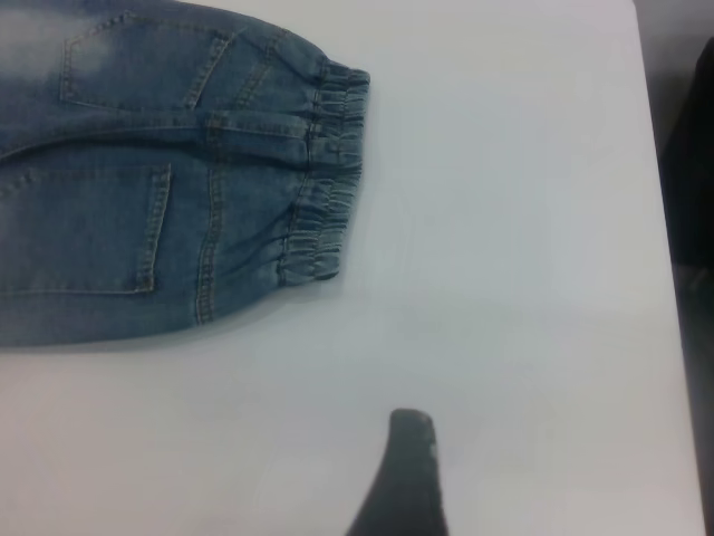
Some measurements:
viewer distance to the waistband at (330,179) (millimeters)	507
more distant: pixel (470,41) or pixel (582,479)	pixel (470,41)
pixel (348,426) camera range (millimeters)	414
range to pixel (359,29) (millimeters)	611
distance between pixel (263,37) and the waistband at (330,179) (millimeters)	163
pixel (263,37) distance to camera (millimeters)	583
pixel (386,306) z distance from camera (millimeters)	459
